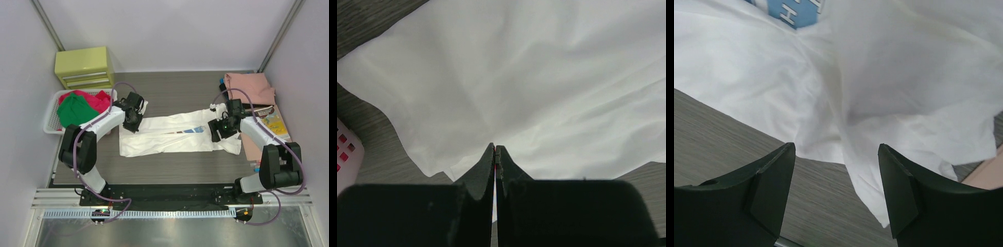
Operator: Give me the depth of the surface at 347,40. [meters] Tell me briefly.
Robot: That's 0.161 m.
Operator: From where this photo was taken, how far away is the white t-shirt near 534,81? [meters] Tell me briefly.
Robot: The white t-shirt near 534,81 sits about 0.169 m away.
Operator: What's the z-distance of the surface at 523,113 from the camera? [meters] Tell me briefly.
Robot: The depth is 0.180 m.
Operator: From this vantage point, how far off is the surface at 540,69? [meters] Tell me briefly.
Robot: The camera is 0.163 m from the surface at 540,69.
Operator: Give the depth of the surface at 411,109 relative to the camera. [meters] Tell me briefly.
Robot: About 0.187 m from the camera.
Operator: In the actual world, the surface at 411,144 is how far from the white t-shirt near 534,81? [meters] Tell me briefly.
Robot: Roughly 0.129 m in a straight line.
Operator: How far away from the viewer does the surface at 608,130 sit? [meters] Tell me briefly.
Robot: I'd estimate 0.181 m.
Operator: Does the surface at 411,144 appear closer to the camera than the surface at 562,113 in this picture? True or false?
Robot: false
